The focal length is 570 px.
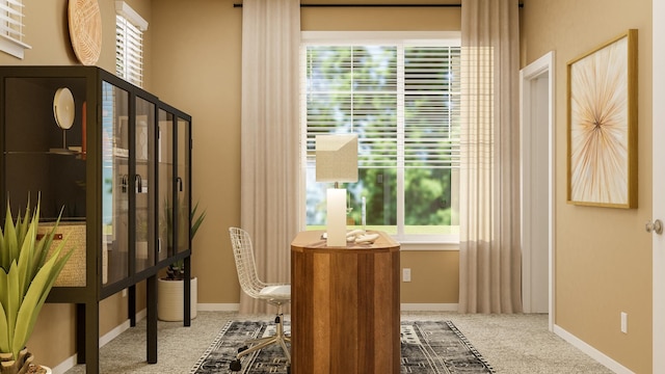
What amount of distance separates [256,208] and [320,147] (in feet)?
7.77

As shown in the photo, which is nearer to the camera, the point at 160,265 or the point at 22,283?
the point at 22,283

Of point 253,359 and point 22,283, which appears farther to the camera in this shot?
point 253,359

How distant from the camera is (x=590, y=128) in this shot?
394 centimetres

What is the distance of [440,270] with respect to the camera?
538 centimetres

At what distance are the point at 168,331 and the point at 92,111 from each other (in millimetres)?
2268

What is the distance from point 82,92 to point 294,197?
2564 millimetres

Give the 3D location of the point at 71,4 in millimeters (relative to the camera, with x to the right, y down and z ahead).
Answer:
(-1644, -1147, 3602)

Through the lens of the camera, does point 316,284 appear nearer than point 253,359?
Yes

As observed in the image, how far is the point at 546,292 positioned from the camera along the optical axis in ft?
17.3

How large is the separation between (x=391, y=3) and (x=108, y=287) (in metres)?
3.66

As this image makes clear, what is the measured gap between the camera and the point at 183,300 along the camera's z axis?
4.87 m

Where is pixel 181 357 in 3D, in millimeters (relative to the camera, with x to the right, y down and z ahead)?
(-1027, 1161, 3891)

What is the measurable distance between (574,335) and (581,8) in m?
2.38

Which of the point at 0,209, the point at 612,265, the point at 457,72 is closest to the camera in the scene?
the point at 0,209

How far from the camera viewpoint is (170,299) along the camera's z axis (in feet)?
15.9

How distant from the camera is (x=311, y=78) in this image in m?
5.41

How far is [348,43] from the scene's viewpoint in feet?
17.7

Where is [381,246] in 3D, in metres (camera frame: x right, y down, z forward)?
(0.26, 0.31, 2.97)

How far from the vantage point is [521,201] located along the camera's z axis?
207 inches

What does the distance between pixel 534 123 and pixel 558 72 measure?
77 centimetres

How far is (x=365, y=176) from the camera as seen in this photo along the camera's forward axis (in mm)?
5426

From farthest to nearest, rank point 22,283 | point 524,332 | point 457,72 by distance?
point 457,72 > point 524,332 > point 22,283
